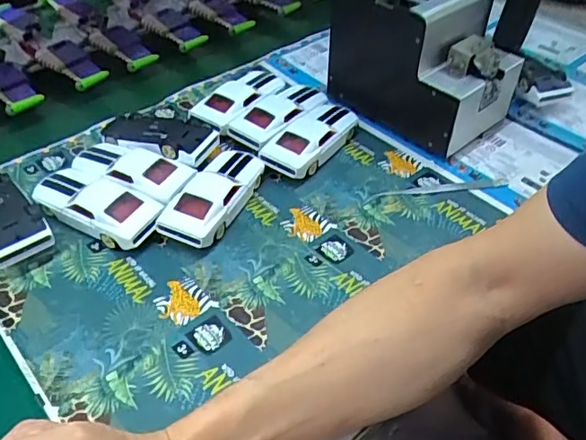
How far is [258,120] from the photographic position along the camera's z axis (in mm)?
588

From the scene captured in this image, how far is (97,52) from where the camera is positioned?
740mm

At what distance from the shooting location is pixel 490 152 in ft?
1.95

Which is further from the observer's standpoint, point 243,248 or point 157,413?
point 243,248

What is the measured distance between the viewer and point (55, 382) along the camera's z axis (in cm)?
40.1

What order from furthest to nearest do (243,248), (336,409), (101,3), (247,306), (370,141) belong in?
(101,3) → (370,141) → (243,248) → (247,306) → (336,409)

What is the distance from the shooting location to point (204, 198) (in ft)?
1.63

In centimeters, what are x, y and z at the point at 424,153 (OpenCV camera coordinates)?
(14.5, -7.4, 59.5)

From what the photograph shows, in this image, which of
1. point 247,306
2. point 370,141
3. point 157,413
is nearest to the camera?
point 157,413

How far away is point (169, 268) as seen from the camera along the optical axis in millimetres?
480

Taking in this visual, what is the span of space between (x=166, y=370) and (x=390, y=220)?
25.0cm

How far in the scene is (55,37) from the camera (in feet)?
2.47

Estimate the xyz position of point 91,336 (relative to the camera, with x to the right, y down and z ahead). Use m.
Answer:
(-0.162, 0.093, 0.430)

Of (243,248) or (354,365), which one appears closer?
(354,365)

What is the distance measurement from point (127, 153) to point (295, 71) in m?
0.27

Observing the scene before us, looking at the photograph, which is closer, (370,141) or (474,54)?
(474,54)

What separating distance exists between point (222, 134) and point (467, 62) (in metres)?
0.27

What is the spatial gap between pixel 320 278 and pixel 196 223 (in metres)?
0.12

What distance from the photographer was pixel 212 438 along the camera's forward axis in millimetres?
317

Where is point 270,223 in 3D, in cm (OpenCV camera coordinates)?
(-2.2, 0.3, 52.1)

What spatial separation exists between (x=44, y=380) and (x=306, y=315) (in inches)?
8.13

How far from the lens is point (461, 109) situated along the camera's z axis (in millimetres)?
537
